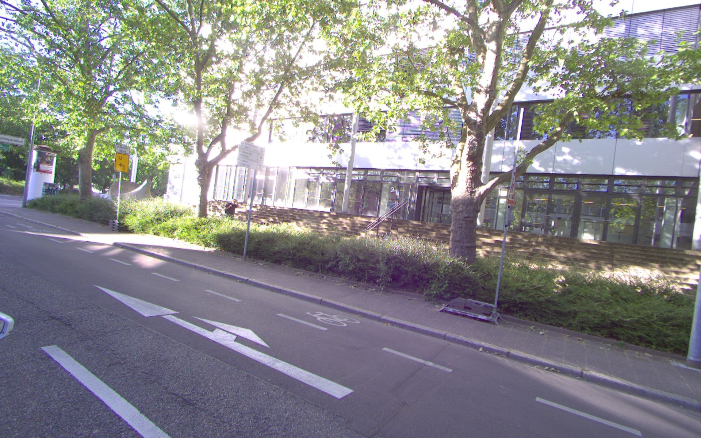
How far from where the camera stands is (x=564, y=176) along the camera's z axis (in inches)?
726

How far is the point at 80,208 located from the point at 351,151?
14182 millimetres

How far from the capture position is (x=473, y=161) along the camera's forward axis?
8.57 meters

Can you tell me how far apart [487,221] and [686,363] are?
1469 cm

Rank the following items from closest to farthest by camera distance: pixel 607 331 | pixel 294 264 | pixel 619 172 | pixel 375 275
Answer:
pixel 607 331 < pixel 375 275 < pixel 294 264 < pixel 619 172

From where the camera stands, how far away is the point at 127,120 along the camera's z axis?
894 inches

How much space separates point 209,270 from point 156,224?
263 inches

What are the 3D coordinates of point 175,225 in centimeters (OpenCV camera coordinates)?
(-676, -11, 1377)

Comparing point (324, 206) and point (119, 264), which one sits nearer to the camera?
point (119, 264)

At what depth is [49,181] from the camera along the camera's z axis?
2669cm

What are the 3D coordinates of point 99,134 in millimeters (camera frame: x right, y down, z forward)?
(-14294, -5123, 20384)

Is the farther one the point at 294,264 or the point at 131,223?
the point at 131,223

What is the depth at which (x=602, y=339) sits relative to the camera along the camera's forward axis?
21.5ft

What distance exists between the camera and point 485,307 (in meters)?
7.22

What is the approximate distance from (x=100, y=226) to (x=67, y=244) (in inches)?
268

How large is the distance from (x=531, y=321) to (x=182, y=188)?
28.0 meters

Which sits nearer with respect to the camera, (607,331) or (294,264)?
(607,331)

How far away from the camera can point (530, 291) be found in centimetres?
755

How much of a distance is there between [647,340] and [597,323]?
0.75 meters

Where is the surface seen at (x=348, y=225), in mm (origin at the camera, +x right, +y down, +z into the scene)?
(-177, -182, 18643)

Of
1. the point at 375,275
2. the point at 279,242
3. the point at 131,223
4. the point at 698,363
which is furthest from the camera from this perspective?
the point at 131,223

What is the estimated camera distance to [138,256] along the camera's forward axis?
10.5m

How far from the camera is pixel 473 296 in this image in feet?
26.0
